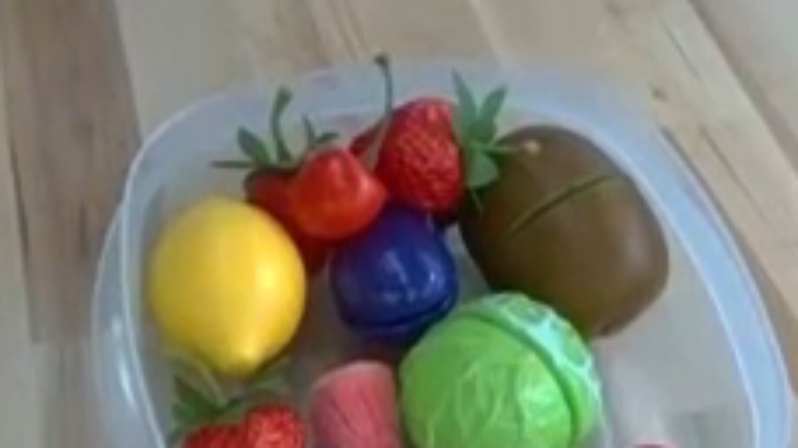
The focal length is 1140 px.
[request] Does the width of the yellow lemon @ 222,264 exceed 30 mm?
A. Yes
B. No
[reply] A. Yes
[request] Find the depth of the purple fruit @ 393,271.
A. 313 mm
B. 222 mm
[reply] A. 313 mm
